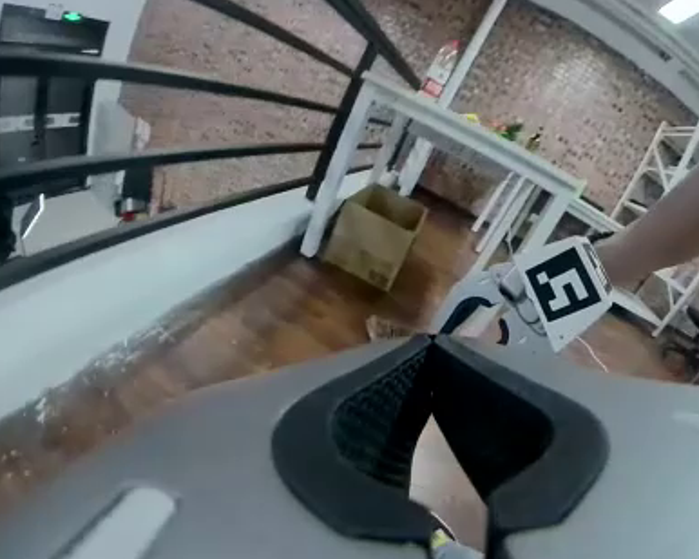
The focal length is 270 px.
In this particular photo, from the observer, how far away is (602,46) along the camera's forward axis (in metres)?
1.260

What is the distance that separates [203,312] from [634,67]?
3789 millimetres

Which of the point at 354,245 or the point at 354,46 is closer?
the point at 354,245

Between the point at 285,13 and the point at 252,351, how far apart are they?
3725 millimetres

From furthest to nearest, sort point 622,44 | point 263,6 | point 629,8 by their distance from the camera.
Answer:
point 263,6
point 622,44
point 629,8

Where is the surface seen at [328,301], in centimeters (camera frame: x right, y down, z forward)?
(-7.0, 7.3, 95.2)

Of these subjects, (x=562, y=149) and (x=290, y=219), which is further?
(x=562, y=149)

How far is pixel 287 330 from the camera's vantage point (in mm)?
798

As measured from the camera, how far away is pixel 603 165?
1.803 m

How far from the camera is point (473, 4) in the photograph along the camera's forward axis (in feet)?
5.408

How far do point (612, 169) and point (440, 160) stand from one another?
1870 millimetres

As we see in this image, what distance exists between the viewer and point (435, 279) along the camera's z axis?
133.9cm

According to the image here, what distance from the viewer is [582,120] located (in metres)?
1.713

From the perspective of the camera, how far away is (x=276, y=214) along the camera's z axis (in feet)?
3.483

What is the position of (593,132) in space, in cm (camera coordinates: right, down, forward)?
(235.4, -136.0, 171.6)

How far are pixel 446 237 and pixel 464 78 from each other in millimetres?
1706

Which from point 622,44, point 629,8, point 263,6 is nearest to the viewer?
point 629,8

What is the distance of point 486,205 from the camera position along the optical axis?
7.735 ft

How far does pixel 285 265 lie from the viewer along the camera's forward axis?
1016 millimetres

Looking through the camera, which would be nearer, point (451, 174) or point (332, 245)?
point (332, 245)

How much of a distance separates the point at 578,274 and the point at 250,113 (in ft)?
12.350

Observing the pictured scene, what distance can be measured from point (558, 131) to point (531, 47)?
0.917m

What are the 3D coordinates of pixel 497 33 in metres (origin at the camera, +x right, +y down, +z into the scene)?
(1.318, -2.371, 1.683)
